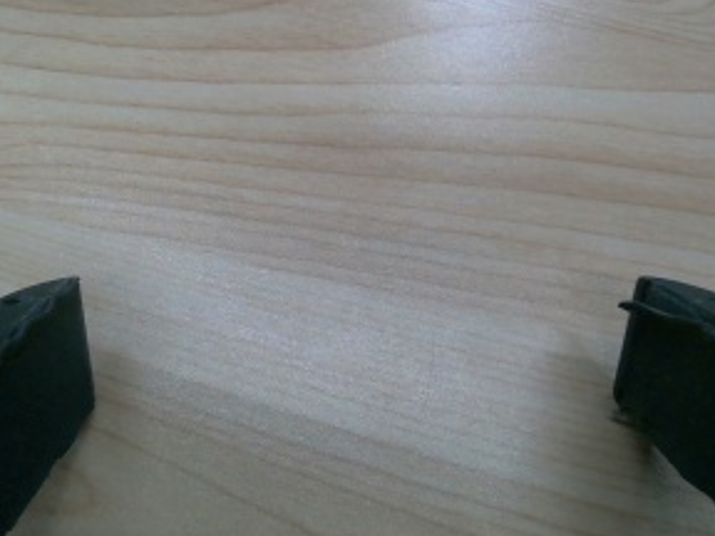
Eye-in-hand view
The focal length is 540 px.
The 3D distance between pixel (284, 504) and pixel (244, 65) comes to 100 millimeters.
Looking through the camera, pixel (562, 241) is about 115 millimeters away.
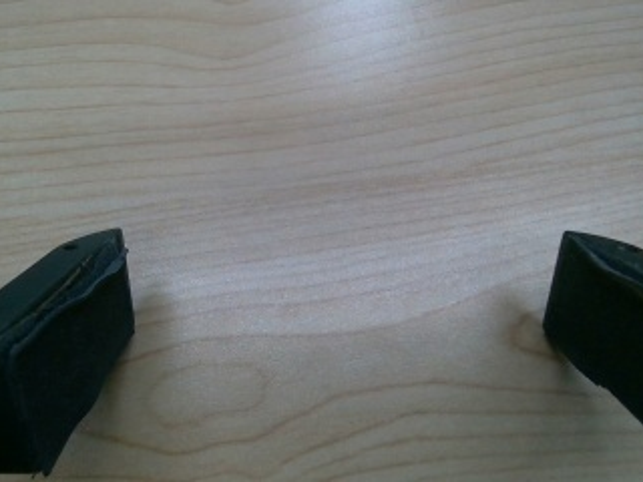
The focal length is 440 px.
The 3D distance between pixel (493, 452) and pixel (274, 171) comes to 81 millimeters.
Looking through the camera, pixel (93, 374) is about 71 millimeters away.
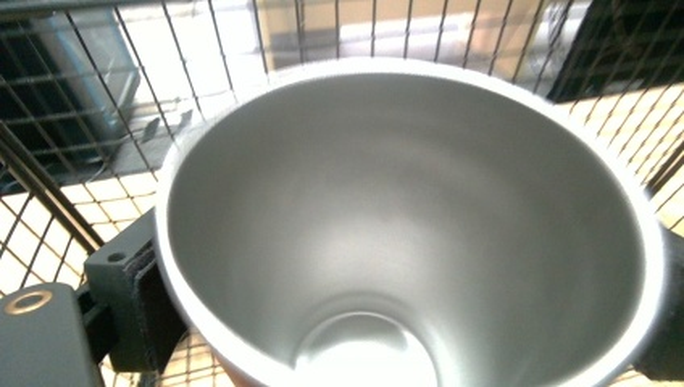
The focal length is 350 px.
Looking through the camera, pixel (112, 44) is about 1355 millimeters away.
